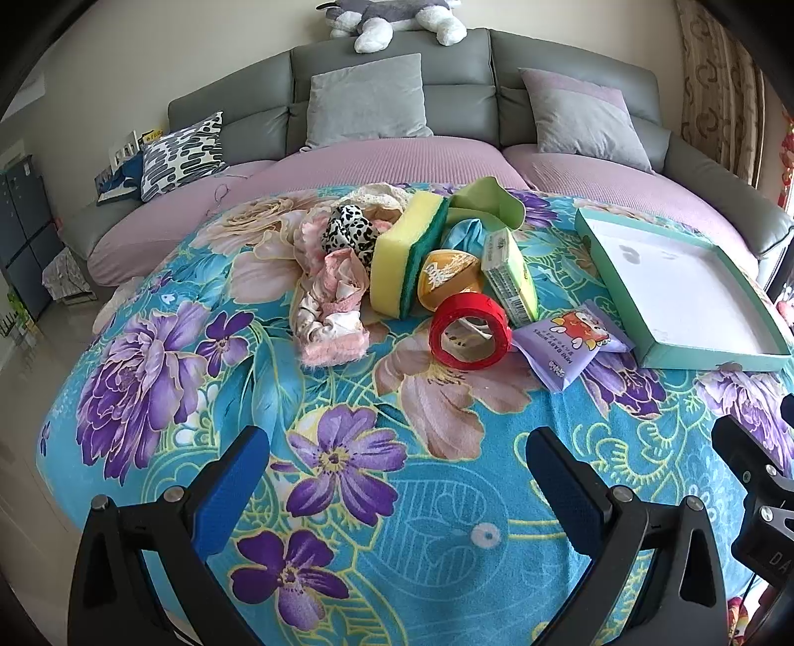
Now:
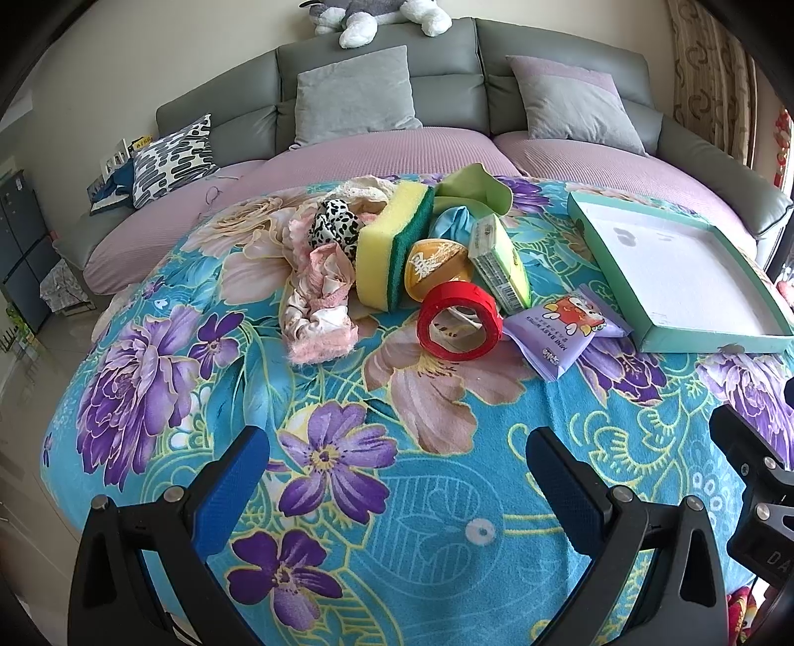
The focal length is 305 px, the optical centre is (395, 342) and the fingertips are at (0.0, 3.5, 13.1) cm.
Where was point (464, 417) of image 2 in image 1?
[472, 424]
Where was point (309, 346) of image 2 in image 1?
[323, 349]
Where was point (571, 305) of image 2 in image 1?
[577, 320]
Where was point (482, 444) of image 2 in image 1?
[488, 450]
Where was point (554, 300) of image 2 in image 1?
[560, 315]
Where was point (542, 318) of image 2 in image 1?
[549, 332]
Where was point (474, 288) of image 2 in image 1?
[487, 300]
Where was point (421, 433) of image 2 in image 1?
[430, 438]
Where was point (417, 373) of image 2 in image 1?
[426, 380]
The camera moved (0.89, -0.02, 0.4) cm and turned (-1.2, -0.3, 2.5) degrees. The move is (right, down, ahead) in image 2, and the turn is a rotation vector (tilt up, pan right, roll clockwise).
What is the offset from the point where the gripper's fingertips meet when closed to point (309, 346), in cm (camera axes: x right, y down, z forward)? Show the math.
Same point in image 1: (323, 349)
Lens distortion: small
With the camera's turn undone = (323, 349) rotated by (1.2, 0.3, -2.5) degrees = (325, 346)
Parallax in x = 325 - 309 = 16 px
Pixels from centre = 325 - 395 = -70 px
Depth = (focal length * move right - pixels from centre * move ahead) / parallax = (305 * 0.89 - (-70) * 0.4) / 16 = (271.45 - (-28)) / 16 = 299.45 / 16 = 18.7 cm
Right of the camera = (x - centre x) * depth / focal length = (309 - 395) * 18.7 / 305 = -5.3 cm
Down from the camera = (y - centre y) * depth / focal length = (346 - 342) * 18.7 / 305 = 0.2 cm
From the fingertips = (right, down, depth) - fingertips = (-5.3, 0.2, 18.7) - (0.0, 3.5, 13.1) = (-5.3, -3.3, 5.6) cm
If I closed now, would that point be between the fingertips? no
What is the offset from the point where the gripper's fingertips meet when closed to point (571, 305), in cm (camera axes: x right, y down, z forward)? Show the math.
Same point in image 1: (577, 320)
Lens distortion: too large to triangulate
Estimated depth: about 19.6 cm
Right of the camera: about 12.9 cm
Down from the camera: about -2.7 cm
From the fingertips = (right, down, depth) - fingertips = (12.9, -2.7, 19.6) - (0.0, 3.5, 13.1) = (12.9, -6.2, 6.5) cm
If I closed now, would that point be between the fingertips? no
